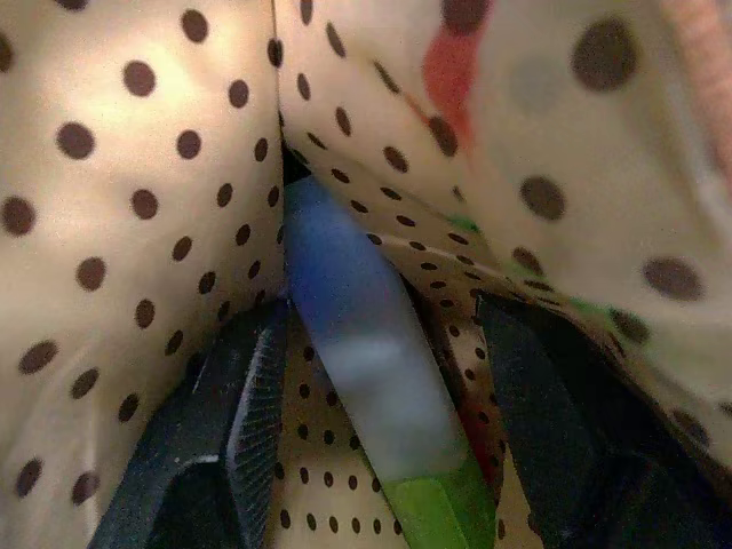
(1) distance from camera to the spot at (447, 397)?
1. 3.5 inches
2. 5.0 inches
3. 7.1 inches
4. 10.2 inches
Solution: 2. 5.0 inches
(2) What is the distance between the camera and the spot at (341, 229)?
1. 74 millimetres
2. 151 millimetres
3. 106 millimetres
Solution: 3. 106 millimetres
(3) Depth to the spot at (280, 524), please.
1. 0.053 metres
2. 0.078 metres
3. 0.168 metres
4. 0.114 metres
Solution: 4. 0.114 metres
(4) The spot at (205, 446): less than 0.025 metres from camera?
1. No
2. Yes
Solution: 1. No
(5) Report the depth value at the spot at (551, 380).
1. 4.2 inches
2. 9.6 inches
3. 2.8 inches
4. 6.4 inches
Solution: 3. 2.8 inches
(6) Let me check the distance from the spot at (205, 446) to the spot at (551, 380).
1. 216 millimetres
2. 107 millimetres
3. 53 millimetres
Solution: 3. 53 millimetres
